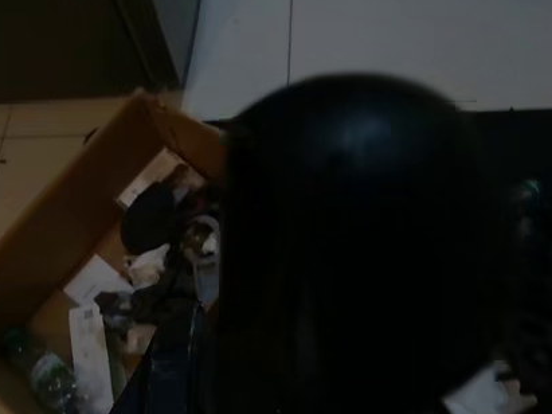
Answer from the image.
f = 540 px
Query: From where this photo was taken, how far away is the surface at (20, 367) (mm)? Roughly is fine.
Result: about 578 millimetres
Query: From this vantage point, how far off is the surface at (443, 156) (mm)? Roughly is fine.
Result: about 55 millimetres
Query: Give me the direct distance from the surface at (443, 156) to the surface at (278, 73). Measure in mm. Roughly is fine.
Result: about 787 millimetres
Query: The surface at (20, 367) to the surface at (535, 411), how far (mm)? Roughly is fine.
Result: about 552 millimetres
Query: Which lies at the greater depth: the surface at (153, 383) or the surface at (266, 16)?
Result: the surface at (266, 16)
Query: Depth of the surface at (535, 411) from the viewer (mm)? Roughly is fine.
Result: about 532 millimetres
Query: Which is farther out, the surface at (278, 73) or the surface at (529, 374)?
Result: the surface at (278, 73)
